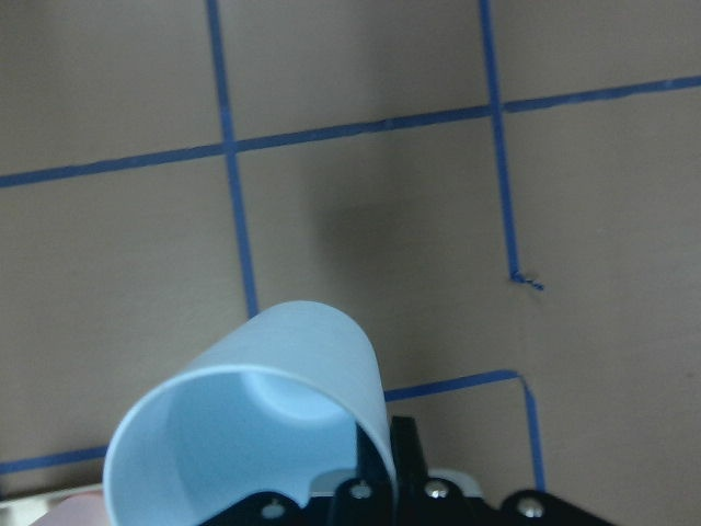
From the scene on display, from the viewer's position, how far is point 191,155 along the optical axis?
44.1cm

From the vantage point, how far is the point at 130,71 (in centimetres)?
43.5

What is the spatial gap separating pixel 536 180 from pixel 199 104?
30.9 cm

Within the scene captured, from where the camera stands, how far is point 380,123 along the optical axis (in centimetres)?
45.5

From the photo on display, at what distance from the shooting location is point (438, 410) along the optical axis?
1.534 feet

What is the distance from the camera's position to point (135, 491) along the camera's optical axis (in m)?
0.14

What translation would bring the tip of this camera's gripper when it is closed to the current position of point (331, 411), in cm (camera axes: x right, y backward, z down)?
(-2.2, -5.1, 0.3)

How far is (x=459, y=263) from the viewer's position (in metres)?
0.47

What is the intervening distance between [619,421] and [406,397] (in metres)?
0.21

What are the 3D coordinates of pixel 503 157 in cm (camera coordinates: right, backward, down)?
(13.7, -46.5, -9.9)

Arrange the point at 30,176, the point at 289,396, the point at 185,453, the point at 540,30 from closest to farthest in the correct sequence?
the point at 185,453 < the point at 289,396 < the point at 30,176 < the point at 540,30

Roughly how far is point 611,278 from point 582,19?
0.792 feet

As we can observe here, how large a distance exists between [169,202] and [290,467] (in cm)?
30.9

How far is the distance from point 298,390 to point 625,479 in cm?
42.5

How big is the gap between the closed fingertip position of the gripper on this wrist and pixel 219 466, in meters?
0.07

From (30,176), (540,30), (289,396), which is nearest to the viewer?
(289,396)

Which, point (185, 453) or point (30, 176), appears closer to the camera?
point (185, 453)

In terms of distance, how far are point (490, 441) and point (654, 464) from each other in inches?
6.53

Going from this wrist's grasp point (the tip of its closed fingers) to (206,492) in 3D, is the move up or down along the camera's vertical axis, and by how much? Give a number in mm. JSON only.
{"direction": "down", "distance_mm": 20}

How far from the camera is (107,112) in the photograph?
43.5 centimetres

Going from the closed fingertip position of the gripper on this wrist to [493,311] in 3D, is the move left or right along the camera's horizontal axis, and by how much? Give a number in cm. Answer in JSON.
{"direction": "right", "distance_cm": 11.7}

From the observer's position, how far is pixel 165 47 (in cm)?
43.7

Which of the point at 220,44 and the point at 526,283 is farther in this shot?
the point at 526,283

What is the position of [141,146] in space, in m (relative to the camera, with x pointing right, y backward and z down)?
(-0.182, -0.438, -0.103)

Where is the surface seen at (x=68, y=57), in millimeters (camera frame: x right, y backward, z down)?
(-242, -431, -177)

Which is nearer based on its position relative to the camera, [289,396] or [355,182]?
[289,396]

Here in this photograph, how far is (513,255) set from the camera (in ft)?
1.54
